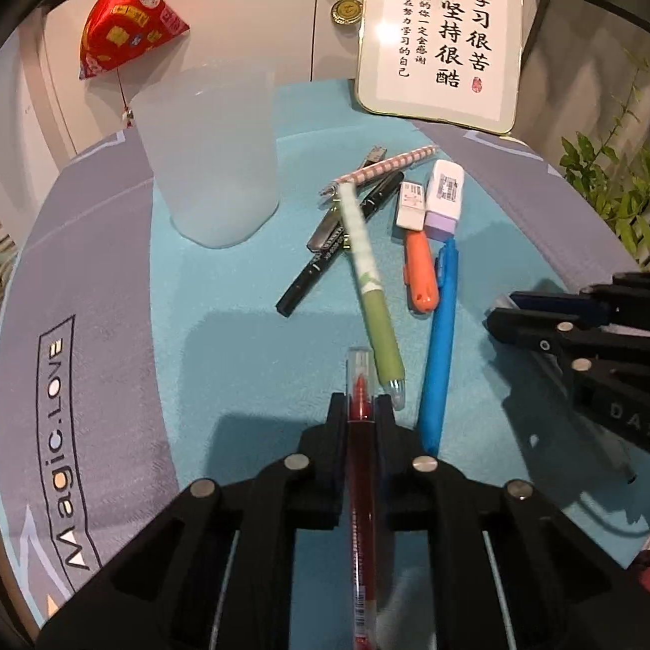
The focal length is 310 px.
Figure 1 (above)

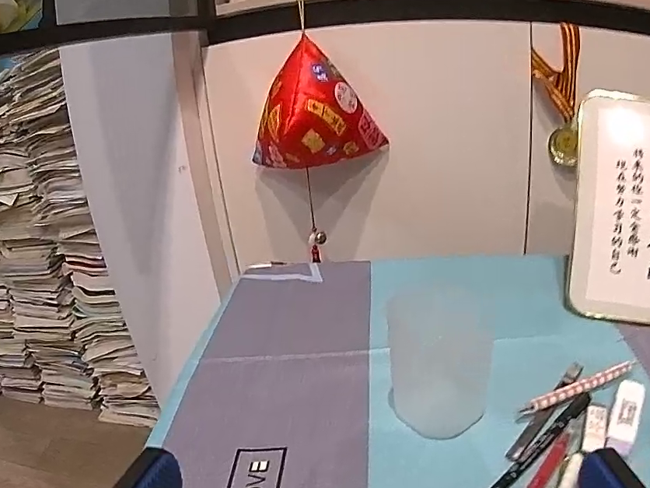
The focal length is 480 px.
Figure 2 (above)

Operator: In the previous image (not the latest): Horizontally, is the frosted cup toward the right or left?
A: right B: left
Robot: B: left
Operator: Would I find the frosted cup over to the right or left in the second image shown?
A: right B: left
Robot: A: right
